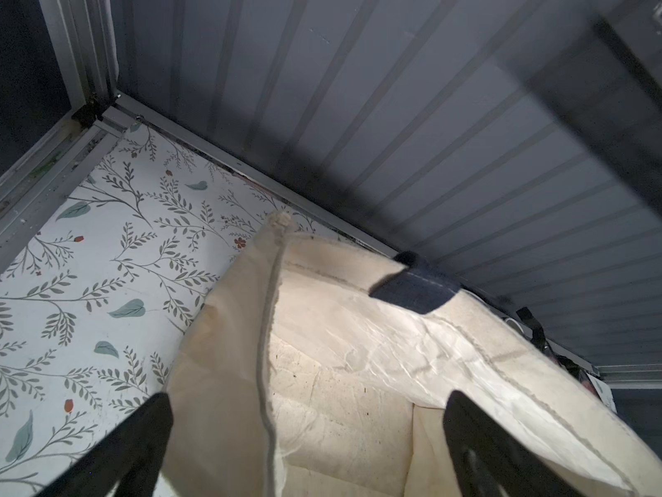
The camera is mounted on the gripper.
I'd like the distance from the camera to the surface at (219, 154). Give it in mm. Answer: 421 mm.
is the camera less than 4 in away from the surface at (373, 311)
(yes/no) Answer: No.
